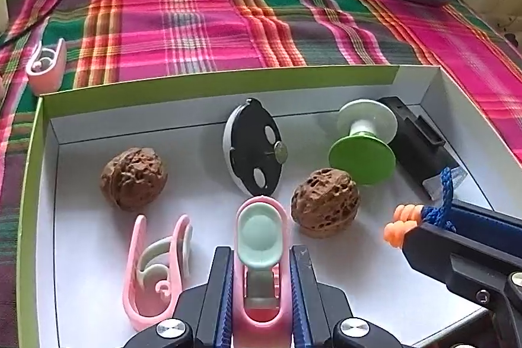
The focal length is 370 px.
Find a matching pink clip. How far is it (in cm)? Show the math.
Location: (261, 233)
Opposite edges: (233, 273), (289, 273)
Span in the image = 289 - 233 = 56 px
True span ≈ 1.7 cm
Depth = focal length × true span / span in the image = 370 × 1.7 / 56 = 11.2 cm
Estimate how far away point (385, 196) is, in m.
0.184
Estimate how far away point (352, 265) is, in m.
0.156
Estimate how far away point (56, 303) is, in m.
0.124
